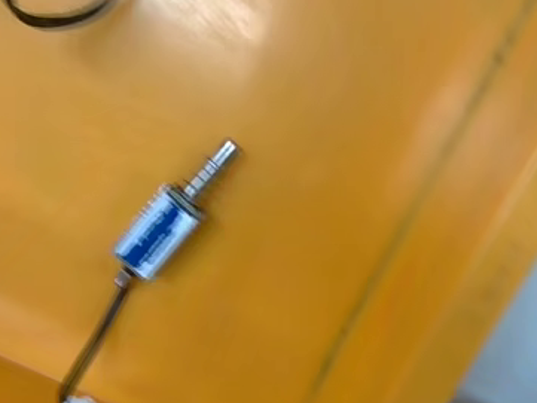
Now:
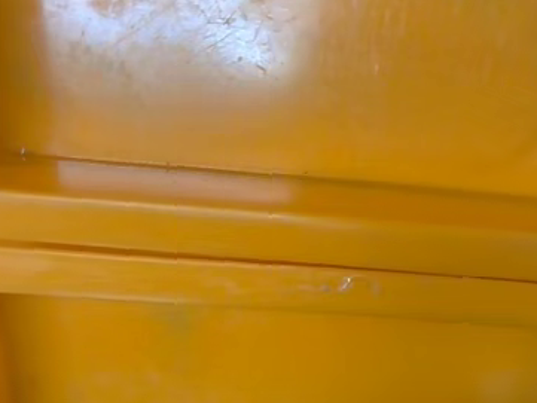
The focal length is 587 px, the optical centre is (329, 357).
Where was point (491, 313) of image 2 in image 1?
out of view
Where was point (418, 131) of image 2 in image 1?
out of view
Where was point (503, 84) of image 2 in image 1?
[43, 266]
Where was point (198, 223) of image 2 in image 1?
out of view
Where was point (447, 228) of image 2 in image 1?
out of view
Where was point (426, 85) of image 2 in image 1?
out of view
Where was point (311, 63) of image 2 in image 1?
out of view
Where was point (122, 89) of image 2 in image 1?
out of view
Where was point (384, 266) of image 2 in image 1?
out of view
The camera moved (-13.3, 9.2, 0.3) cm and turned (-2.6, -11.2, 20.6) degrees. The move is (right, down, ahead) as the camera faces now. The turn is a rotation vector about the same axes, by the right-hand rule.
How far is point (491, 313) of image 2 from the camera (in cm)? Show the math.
Same point in image 1: out of view, so can't triangulate
Depth ≈ 18.5 cm
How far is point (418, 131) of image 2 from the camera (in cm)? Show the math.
Same point in image 1: out of view, so can't triangulate
Depth ≈ 22.6 cm
